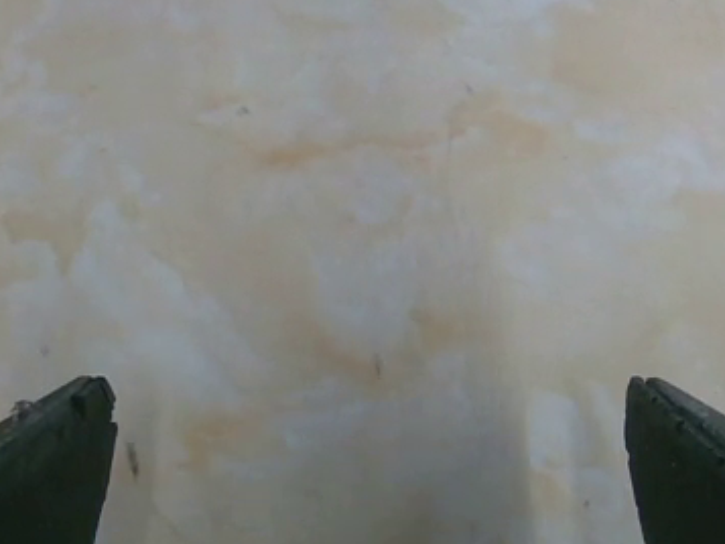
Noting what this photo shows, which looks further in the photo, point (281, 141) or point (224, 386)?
point (281, 141)

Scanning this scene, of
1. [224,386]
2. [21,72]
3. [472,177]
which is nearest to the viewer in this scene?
[224,386]

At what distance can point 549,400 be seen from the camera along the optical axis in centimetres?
18.8

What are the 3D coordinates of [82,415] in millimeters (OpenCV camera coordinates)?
(-43, 22, 134)

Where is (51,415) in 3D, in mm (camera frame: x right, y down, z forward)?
(-44, 20, 123)

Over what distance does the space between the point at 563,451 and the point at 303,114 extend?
0.105 metres

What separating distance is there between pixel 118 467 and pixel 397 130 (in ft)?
0.341

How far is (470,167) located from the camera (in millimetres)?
215

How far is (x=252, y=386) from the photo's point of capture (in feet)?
0.632

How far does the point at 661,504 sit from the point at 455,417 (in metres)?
0.063

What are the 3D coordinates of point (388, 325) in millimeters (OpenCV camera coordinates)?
(6, 12, 198)

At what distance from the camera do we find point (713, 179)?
21.0 centimetres

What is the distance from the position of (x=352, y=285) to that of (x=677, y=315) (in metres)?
0.073

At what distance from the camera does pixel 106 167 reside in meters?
0.220

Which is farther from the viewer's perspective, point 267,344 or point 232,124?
point 232,124

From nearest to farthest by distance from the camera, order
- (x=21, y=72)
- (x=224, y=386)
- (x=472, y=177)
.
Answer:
(x=224, y=386)
(x=472, y=177)
(x=21, y=72)

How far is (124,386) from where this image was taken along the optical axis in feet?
0.637

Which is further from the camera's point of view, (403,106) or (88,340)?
(403,106)

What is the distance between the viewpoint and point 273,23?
238mm

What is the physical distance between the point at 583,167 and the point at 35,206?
0.135m

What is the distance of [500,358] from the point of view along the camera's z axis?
0.633 ft

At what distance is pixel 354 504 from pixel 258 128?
9.8cm

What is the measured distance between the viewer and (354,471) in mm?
183
